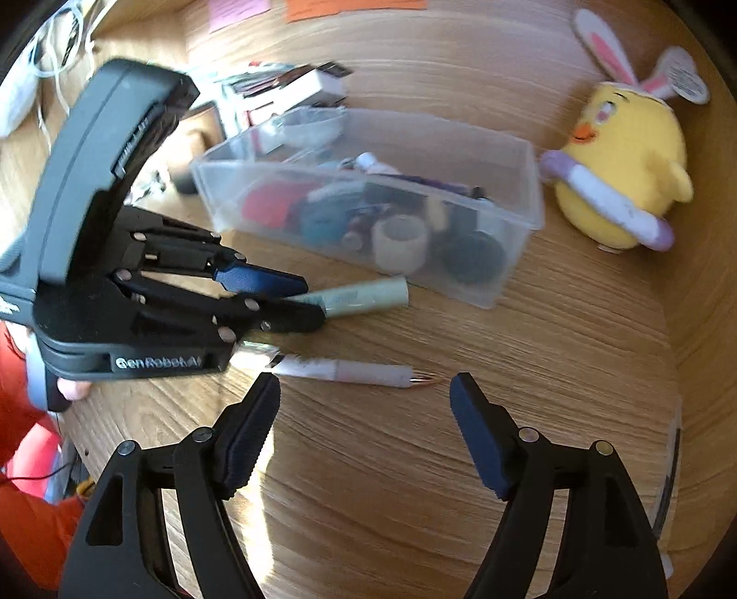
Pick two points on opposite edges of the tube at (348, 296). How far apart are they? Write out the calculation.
Real span ≈ 1.7 cm
Opposite edges: (347, 285), (351, 314)
Span in pixels = √((351 − 347)² + (314 − 285)²) = 29 px
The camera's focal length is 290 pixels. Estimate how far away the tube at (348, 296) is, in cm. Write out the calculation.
Distance from the camera = focal length × real span / span in pixels = 290 × 1.7 / 29 = 17.0 cm
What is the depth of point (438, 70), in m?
0.255
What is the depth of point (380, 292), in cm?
16.6
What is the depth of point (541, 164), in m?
0.203
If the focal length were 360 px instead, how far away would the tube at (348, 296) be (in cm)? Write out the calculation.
Distance from the camera = focal length × real span / span in pixels = 360 × 1.7 / 29 = 21.1 cm
